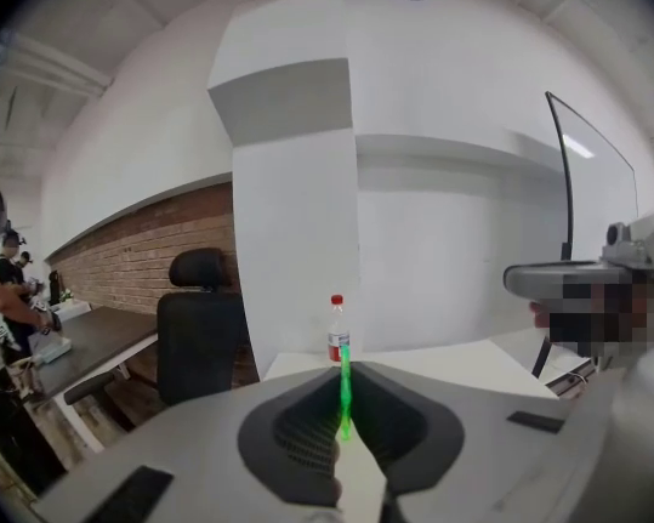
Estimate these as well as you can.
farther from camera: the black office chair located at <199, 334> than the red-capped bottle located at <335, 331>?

yep

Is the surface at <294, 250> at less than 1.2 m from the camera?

yep

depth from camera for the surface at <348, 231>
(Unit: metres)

0.509 m

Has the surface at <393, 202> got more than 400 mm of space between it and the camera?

yep

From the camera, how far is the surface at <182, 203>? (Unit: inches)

29.2 in

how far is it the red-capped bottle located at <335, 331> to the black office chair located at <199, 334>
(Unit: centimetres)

56.1 cm

